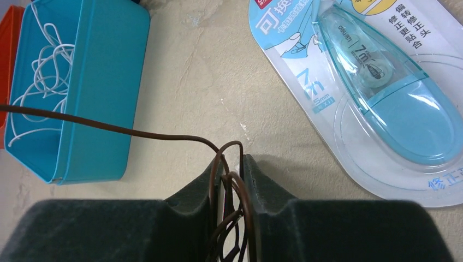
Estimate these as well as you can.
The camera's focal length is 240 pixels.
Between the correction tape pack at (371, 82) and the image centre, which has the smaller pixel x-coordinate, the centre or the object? the centre
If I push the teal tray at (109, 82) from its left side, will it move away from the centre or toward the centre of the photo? toward the centre
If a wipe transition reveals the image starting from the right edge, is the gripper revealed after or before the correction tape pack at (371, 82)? after
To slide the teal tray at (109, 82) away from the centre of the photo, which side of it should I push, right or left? right
